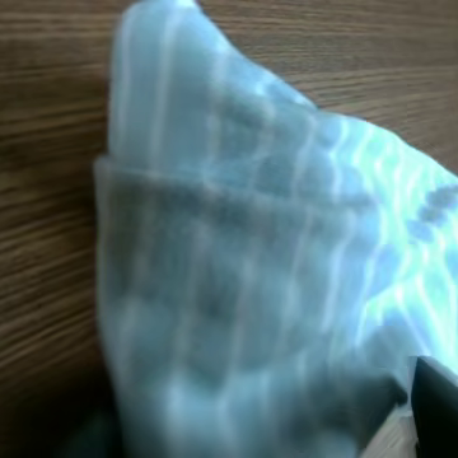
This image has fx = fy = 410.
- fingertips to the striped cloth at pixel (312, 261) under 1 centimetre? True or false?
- False.
